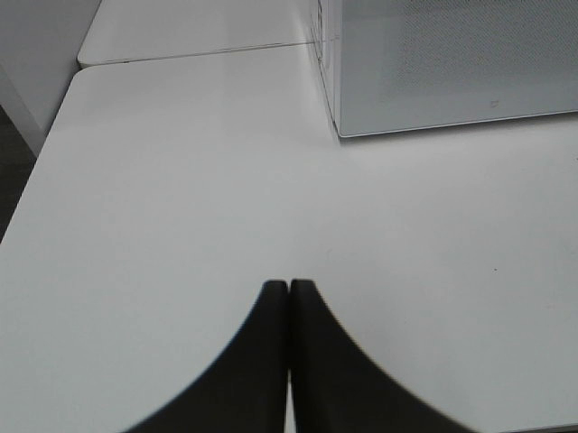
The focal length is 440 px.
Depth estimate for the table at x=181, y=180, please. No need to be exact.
Close to 20 in.
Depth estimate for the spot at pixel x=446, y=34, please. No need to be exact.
Close to 17 in.
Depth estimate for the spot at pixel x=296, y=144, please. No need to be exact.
Close to 21 in.
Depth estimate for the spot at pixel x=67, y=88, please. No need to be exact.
Close to 26 in.
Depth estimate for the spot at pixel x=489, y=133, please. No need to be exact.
Close to 20 in.
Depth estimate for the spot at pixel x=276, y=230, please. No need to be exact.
Close to 18 in.
